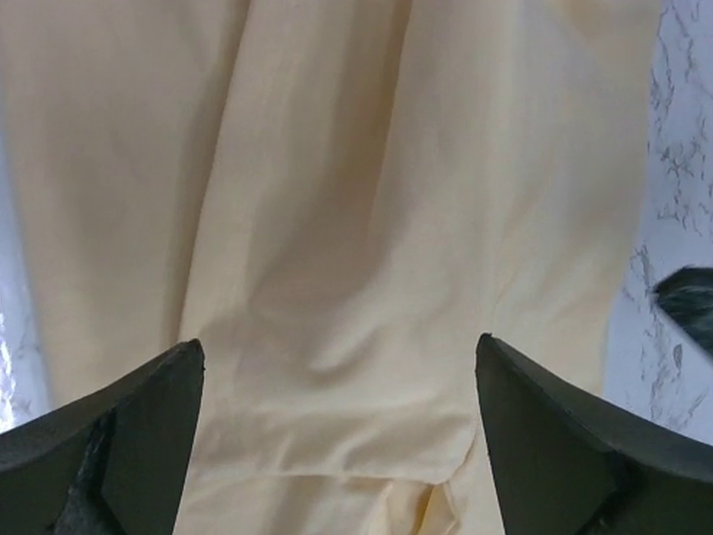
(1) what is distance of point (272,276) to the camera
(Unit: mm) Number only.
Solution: 209
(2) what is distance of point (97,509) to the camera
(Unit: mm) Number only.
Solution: 84
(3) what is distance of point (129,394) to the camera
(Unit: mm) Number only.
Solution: 102
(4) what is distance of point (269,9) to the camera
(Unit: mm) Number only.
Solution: 185
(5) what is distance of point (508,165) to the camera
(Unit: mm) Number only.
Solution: 207
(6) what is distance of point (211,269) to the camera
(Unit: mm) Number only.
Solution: 200
